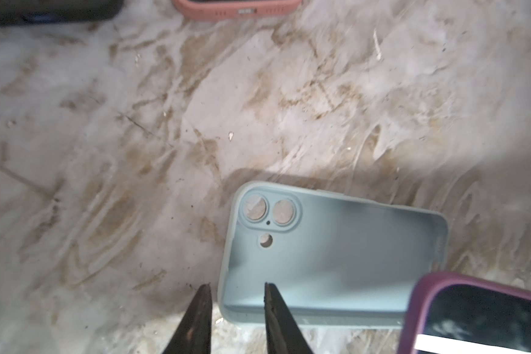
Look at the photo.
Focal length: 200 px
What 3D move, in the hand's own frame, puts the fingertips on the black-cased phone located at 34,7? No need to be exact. The TCP reaches the black-cased phone located at 34,7 after a tool-frame translation of 9 centimetres left, 11 centimetres up and 5 centimetres forward.
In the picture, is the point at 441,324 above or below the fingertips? The point at 441,324 appears below the fingertips in the picture.
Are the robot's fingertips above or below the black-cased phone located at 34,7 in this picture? In the picture, the robot's fingertips are below the black-cased phone located at 34,7.
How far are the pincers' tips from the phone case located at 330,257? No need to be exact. It measures 7 centimetres.
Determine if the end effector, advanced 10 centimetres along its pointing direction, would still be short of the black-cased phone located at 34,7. Nope.
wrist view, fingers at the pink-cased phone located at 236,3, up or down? It has to go up to point at the pink-cased phone located at 236,3.
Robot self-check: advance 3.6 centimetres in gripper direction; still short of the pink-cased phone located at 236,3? Yep.
